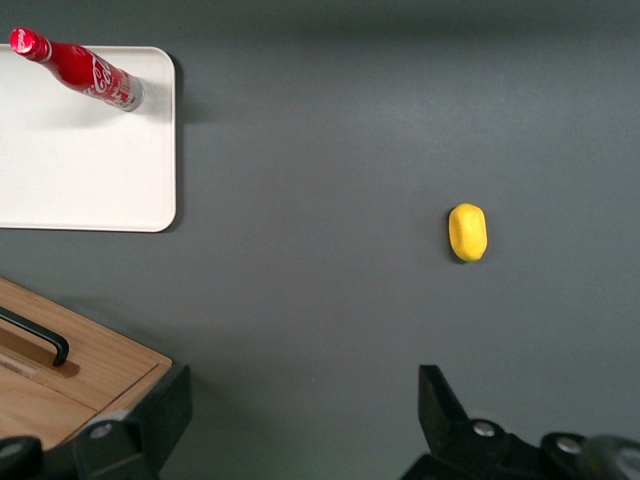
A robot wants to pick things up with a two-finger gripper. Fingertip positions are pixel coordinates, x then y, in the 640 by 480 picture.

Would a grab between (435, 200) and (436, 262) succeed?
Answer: No

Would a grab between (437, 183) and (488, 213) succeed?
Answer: No

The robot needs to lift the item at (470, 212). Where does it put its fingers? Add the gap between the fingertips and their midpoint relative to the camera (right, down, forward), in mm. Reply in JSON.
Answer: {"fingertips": [[438, 229], [490, 230]], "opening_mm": 77, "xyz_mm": [202, -16, 557]}

